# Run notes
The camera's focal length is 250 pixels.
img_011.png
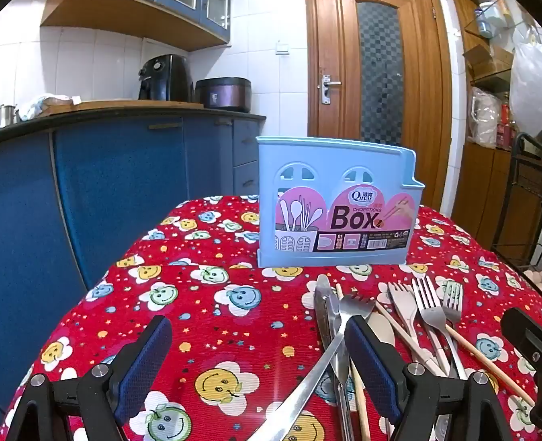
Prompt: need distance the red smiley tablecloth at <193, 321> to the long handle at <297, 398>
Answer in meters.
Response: around 0.101 m

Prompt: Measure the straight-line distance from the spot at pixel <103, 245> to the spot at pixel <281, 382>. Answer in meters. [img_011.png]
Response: around 0.543 m

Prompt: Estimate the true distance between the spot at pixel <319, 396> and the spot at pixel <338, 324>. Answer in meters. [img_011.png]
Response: around 0.055 m

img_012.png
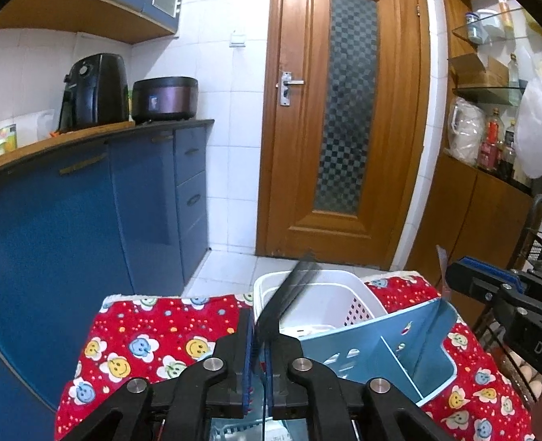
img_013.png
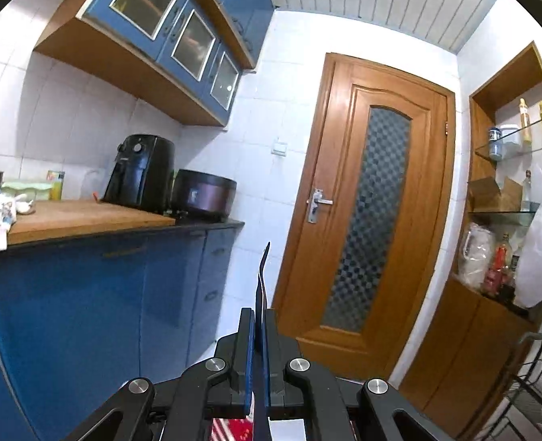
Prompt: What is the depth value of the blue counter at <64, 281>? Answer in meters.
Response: around 0.345 m

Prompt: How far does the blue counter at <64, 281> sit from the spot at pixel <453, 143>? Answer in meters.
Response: around 1.787 m

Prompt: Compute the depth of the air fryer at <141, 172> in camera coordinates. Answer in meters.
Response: around 0.770 m

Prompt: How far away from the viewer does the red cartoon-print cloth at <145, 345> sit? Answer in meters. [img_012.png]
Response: around 0.243 m

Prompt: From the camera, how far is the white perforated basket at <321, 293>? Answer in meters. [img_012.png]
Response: around 0.287 m

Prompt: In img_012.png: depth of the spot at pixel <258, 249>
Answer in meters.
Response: around 1.461 m

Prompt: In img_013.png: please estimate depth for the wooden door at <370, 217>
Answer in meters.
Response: around 1.249 m

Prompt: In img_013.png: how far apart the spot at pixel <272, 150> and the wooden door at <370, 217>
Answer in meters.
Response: around 0.640 m

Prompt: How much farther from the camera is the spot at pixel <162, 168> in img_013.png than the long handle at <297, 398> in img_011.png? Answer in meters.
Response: 0.742 m

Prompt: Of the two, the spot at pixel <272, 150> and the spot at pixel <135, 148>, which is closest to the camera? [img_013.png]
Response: the spot at pixel <135, 148>

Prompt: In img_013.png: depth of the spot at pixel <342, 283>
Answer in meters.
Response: around 1.275 m

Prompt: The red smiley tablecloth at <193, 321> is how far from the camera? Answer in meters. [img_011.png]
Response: around 0.175 m

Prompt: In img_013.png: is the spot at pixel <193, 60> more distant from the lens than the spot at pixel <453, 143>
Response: no

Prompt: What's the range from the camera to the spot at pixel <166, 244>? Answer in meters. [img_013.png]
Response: around 0.714 m

